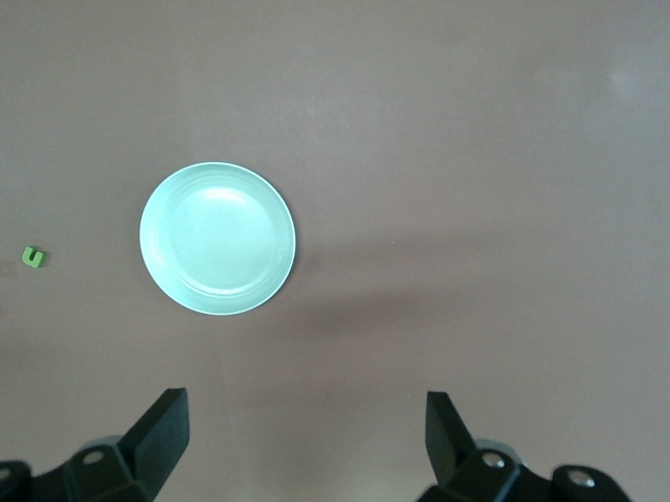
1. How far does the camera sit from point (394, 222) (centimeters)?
Around 54.1 cm.
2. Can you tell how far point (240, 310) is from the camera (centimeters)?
Around 53.4 cm.
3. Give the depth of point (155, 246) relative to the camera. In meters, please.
Around 0.527 m.
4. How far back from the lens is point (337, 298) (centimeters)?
Around 55.8 cm.
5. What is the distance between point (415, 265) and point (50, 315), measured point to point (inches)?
Around 20.1 in.
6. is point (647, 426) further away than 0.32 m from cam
Yes.
